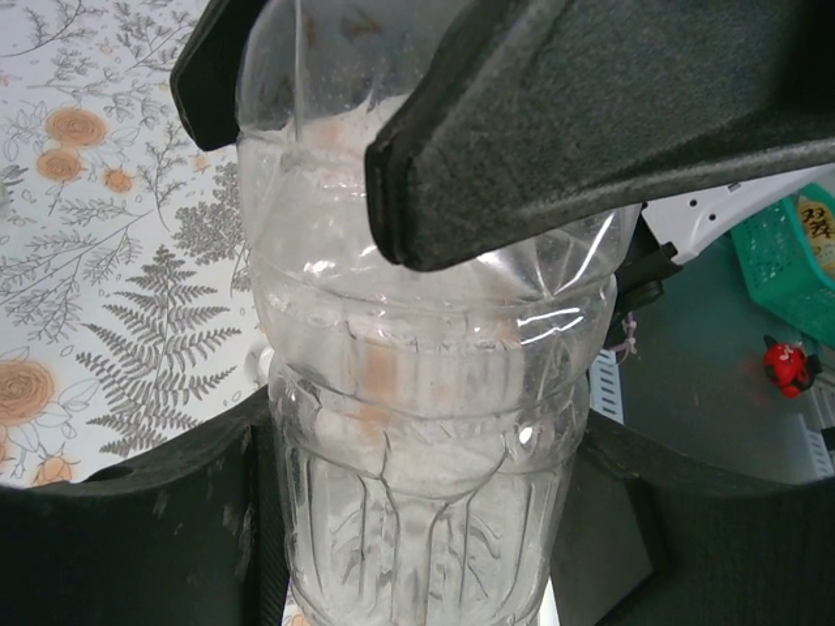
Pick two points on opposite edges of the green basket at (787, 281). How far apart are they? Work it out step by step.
True size ≈ 9.8 cm
Edges: (753, 299), (819, 267)
Size in pixels = √((819 − 753)² + (299 − 267)²) = 73 px
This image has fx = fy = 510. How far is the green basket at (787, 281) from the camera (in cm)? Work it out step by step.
Distance from the camera = focal length × true size / size in pixels = 510 × 9.8 / 73 = 68.5 cm
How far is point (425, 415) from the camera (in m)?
0.085
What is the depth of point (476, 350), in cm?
8.2
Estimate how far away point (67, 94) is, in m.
0.407
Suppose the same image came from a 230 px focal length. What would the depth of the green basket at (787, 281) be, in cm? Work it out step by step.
Distance from the camera = focal length × true size / size in pixels = 230 × 9.8 / 73 = 30.9 cm
